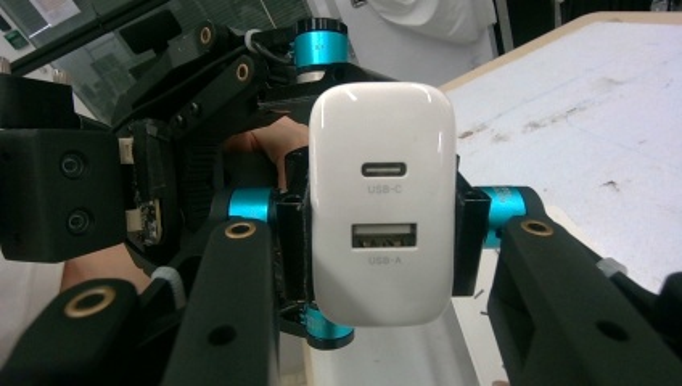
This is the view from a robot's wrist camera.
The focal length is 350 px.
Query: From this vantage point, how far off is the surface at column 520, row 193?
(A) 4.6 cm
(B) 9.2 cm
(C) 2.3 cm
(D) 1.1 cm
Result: B
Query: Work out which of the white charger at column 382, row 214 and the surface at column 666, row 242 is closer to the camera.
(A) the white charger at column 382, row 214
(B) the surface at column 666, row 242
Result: A
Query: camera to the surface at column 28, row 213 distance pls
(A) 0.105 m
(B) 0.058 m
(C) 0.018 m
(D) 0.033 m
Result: A
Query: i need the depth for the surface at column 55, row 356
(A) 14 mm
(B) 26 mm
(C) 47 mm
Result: C
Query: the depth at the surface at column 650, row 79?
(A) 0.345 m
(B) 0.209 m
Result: A
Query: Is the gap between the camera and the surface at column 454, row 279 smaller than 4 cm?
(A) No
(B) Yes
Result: A
